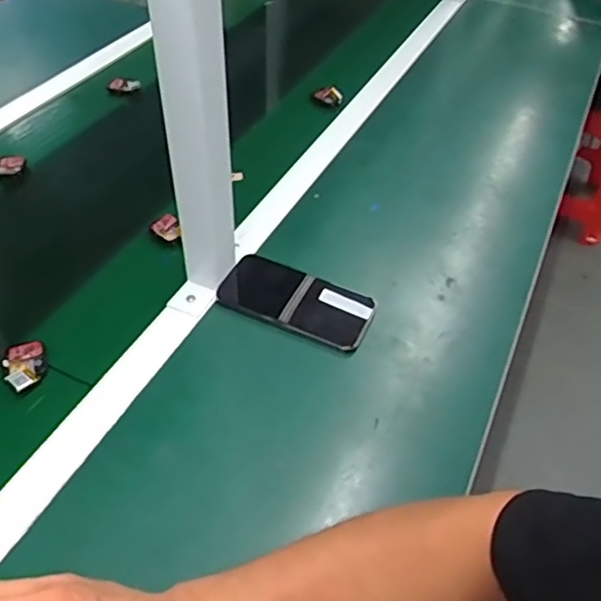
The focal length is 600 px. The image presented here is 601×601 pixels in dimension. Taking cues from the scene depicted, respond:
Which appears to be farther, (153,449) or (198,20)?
(153,449)

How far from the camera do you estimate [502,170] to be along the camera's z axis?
773 mm

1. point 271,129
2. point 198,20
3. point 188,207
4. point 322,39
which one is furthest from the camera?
point 322,39

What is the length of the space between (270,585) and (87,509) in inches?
7.14

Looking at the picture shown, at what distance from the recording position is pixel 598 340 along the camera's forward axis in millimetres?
1294

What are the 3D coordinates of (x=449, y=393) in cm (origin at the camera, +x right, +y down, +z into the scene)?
(14.0, 8.8, 56.4)

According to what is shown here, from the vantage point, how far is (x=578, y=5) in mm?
1068

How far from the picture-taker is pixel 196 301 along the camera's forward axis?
61.5 centimetres

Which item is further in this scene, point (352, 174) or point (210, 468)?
point (352, 174)

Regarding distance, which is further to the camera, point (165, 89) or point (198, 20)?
point (165, 89)

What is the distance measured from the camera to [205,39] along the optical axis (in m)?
0.449

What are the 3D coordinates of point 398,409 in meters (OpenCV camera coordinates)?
(0.089, 0.099, 0.543)

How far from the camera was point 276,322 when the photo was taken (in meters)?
0.600

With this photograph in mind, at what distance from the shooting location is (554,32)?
1.050m

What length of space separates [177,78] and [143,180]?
45.2 centimetres

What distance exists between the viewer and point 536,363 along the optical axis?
1268mm

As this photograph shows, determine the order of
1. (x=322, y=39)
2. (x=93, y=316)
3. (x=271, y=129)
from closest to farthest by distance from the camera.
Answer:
(x=93, y=316), (x=271, y=129), (x=322, y=39)

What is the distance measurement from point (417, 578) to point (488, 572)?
0.150 feet

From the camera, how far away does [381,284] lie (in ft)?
2.108

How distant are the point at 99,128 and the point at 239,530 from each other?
0.616 metres

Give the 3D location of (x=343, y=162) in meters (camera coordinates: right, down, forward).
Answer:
(0.056, -0.181, 0.787)

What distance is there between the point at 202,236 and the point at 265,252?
10.0cm

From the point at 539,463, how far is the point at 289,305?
849 millimetres
